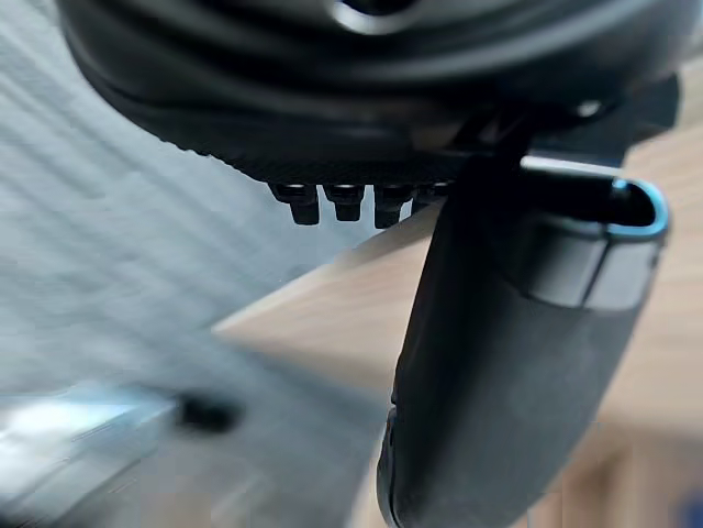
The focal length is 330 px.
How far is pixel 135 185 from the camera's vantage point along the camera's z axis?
567 millimetres

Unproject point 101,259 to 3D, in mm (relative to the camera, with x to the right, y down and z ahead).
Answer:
(-428, -34, 531)

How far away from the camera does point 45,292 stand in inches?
19.36

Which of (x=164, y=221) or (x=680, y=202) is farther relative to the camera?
(x=164, y=221)

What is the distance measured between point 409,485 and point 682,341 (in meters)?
0.163

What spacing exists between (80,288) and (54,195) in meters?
0.152

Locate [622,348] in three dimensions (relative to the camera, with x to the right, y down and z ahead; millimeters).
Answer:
(39, 10, 49)

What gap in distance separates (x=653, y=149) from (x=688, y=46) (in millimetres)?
84

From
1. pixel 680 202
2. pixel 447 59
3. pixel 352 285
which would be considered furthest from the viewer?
pixel 352 285

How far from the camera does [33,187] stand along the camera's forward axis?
49.8 cm

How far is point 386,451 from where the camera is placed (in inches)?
3.02

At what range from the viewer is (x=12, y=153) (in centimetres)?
48.9

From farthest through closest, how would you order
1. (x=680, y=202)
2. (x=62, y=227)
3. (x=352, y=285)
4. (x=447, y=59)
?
1. (x=62, y=227)
2. (x=352, y=285)
3. (x=680, y=202)
4. (x=447, y=59)

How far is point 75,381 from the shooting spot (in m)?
0.492

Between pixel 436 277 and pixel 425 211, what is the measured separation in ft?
0.205

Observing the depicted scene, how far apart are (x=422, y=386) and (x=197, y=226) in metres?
0.645

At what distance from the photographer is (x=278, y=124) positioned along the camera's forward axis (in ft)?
0.161

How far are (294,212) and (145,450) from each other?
0.580 m

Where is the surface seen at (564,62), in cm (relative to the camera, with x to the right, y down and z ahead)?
(2.4, -2.6, 4.0)

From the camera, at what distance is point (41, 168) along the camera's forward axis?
0.505m

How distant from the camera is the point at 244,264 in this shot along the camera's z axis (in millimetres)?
637

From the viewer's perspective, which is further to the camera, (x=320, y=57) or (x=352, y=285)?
(x=352, y=285)
